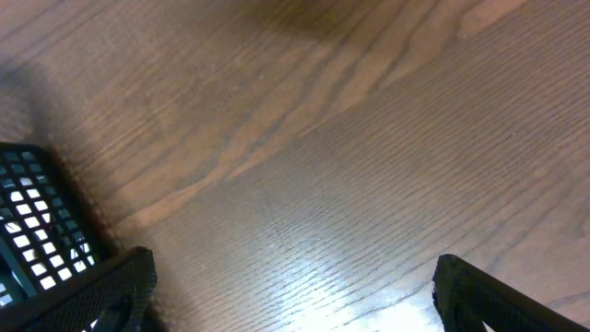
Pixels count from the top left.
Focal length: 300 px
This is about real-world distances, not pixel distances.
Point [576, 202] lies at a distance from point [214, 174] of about 29.3 centimetres.
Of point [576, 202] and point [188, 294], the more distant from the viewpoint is point [188, 294].
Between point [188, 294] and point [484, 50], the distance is 33.0 centimetres.
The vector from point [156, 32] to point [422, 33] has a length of 22.5 centimetres.
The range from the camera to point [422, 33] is 23.3 centimetres.
